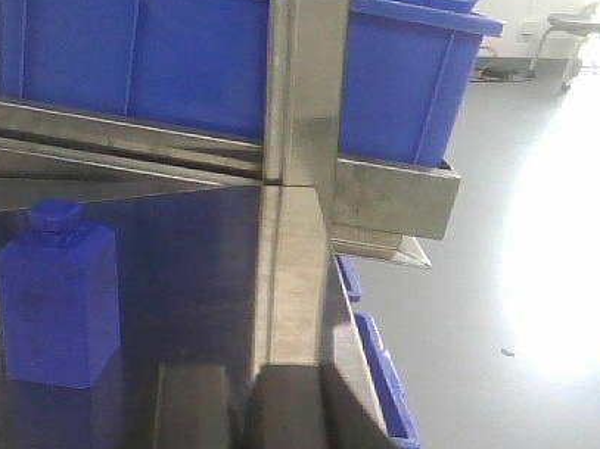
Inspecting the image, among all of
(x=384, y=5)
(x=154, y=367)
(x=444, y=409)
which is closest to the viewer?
(x=154, y=367)

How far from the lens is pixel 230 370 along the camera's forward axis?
1.241ft

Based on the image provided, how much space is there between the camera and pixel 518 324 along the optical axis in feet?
6.604

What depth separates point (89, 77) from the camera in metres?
0.678

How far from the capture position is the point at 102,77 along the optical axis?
67.9 cm

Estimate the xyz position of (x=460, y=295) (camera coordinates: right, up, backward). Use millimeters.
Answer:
(461, -204, -2147)

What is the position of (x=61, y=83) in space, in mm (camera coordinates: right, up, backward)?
(-227, 135, -678)

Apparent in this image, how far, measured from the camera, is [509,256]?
242.6 centimetres

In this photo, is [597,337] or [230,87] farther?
[597,337]

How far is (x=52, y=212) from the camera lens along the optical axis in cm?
33.6

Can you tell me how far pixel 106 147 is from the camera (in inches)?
26.47

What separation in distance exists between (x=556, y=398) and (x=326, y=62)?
133.1 cm

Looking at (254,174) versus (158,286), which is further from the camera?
(254,174)

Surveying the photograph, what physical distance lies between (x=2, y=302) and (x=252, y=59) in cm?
40.5

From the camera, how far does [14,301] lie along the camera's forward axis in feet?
1.105

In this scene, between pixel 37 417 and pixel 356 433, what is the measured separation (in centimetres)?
27.1

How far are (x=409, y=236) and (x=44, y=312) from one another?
474 millimetres

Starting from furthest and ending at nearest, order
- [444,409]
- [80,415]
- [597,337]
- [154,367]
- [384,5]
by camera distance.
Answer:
1. [597,337]
2. [444,409]
3. [384,5]
4. [154,367]
5. [80,415]

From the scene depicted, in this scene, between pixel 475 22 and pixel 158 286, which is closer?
pixel 158 286

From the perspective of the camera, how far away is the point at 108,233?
0.355 m

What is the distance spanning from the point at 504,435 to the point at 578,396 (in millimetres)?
257

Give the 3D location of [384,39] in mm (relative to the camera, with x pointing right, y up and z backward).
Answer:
(78, 174, -685)

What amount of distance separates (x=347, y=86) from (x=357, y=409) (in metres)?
0.619
